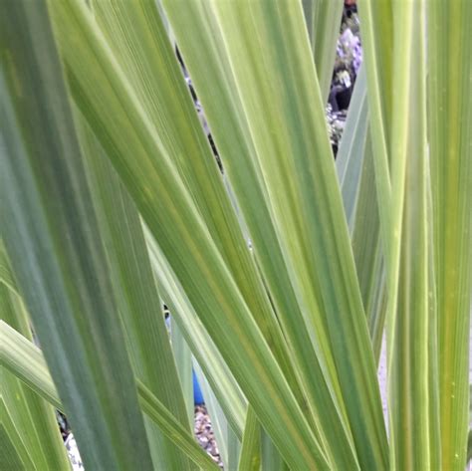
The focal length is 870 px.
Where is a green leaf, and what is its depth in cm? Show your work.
Location: (363, 209)
Edges: (361, 68), (377, 358)
Size in pixels = √((377 - 361)² + (358 - 68)²) = 290 px
Physical size ≈ 24.0 cm
Depth = focal length · physical size / size in pixels = 870 · 24.0 / 290 = 72.0 cm
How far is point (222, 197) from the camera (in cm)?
62.4
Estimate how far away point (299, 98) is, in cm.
60.2
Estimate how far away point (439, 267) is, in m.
0.64
